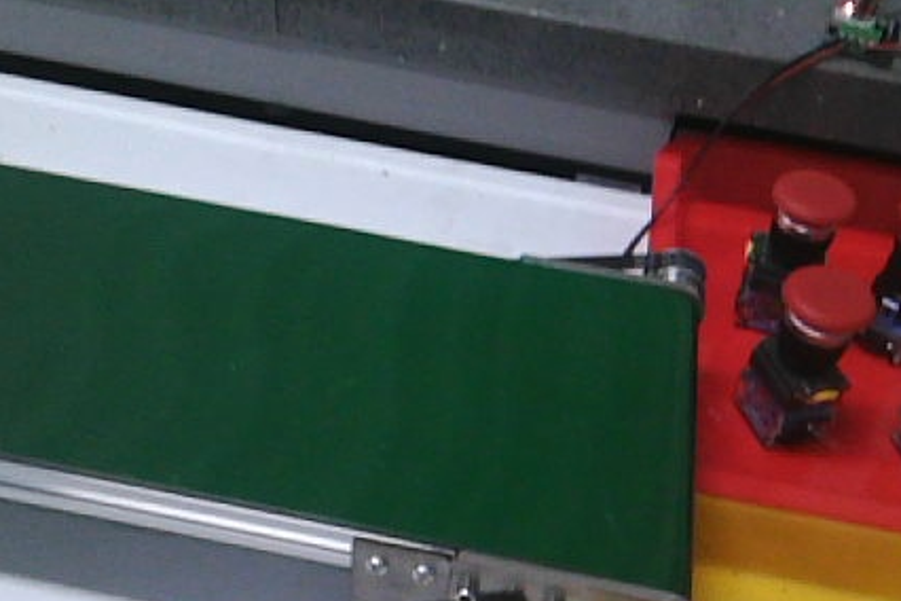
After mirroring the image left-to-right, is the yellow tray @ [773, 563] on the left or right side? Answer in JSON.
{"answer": "left"}

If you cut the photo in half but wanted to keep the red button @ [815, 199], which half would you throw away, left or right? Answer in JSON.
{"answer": "left"}

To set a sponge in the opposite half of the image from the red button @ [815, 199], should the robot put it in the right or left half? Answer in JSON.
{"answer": "left"}

